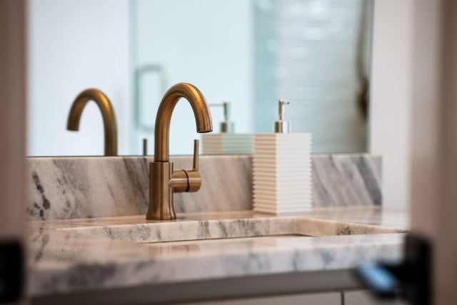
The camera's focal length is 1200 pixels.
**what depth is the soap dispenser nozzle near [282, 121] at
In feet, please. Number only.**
6.3

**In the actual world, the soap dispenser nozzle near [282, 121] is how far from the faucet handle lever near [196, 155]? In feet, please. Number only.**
0.6

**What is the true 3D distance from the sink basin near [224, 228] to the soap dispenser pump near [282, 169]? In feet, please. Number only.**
0.5

